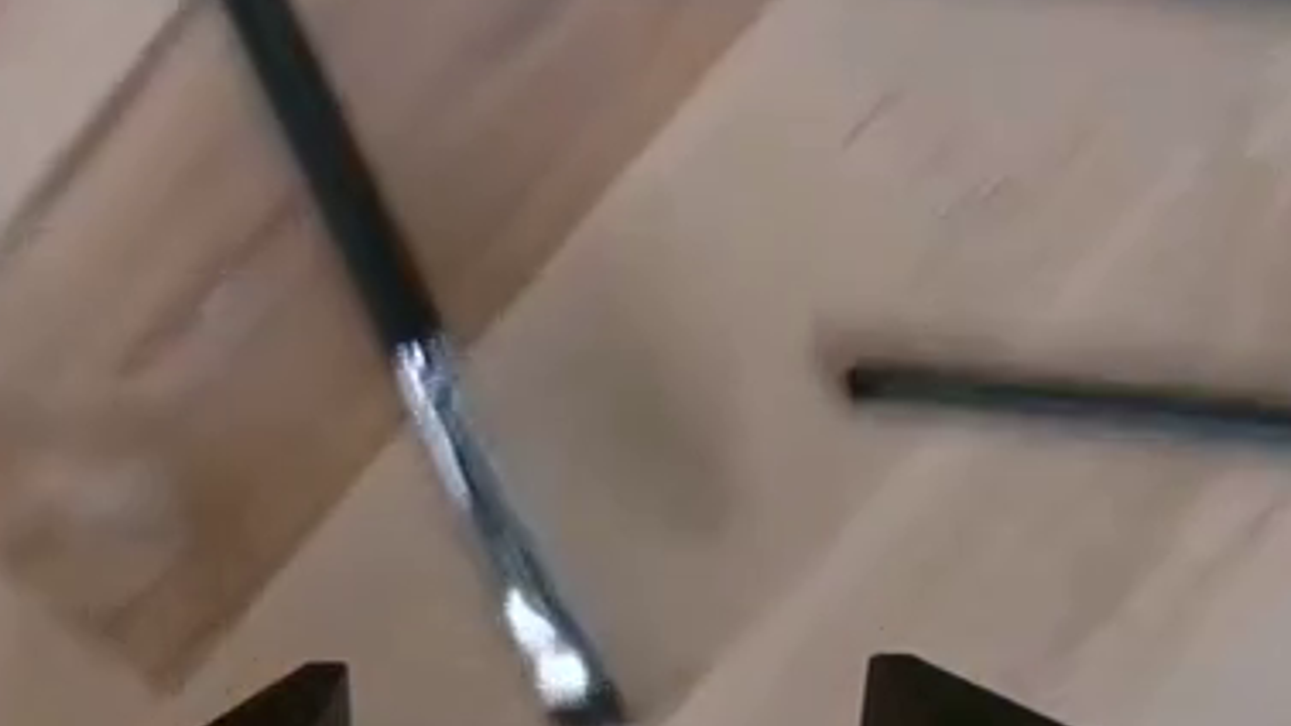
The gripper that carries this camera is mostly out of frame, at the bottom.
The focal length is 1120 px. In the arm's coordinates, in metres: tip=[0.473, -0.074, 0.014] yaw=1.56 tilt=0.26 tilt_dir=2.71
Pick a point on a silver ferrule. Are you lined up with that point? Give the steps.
Silver ferrule: at (556, 648)
Where the gripper would land: (601, 654)
Error right in the picture ≈ -0.005 m
Error up in the picture ≈ 0.001 m
Picture right, in the arm's axes = (cos(yaw), sin(yaw)) = (cos(1.56), sin(1.56)) = (0.011, 1.000)
Picture up, in the arm's axes = (-sin(yaw), cos(yaw)) = (-1.000, 0.011)
Move = error right · picture right + error up · picture up = -0.005 · (0.011, 1.000) + 0.001 · (-1.000, 0.011) = (-0.001, -0.005) m
Target = tip + move = (0.473, -0.074) + (-0.001, -0.005) = (0.472, -0.079) m
Length of the move = √((-0.001)² + (-0.005)²) = 0.005 m
Lined up (within 0.02 m)? 0.005 < 0.02, so yes
